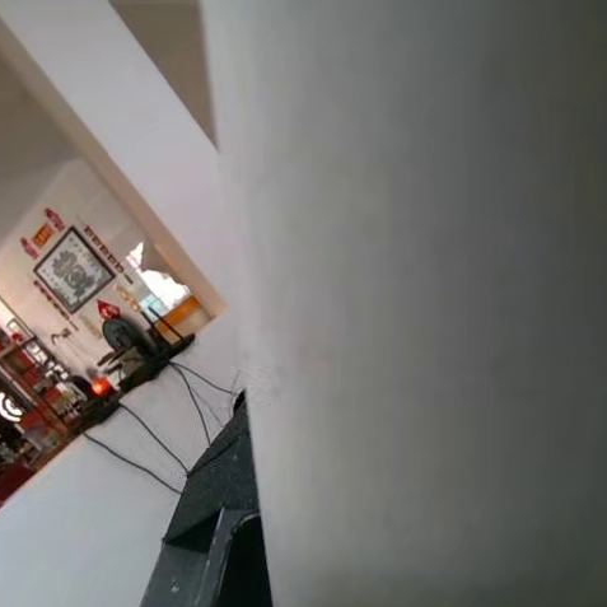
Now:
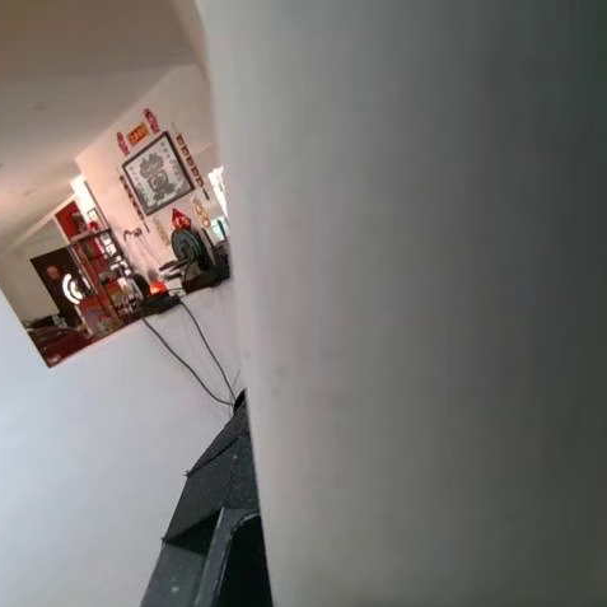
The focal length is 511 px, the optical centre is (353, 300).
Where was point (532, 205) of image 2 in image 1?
out of view
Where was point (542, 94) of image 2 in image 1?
out of view
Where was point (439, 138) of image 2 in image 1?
out of view
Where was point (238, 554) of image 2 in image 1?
on the gripper
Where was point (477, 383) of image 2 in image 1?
out of view
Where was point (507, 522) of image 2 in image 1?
out of view
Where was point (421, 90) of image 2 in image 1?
out of view
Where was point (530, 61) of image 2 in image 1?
out of view
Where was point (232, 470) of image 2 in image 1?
on the gripper
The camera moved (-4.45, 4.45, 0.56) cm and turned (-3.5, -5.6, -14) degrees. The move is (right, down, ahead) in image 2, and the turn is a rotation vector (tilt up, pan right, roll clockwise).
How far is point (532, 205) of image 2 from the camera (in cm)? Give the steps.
Same point in image 1: out of view, so can't triangulate
Depth by eye ≈ 4.3 cm
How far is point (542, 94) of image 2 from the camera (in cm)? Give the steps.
Same point in image 1: out of view, so can't triangulate
Depth by eye ≈ 4.1 cm
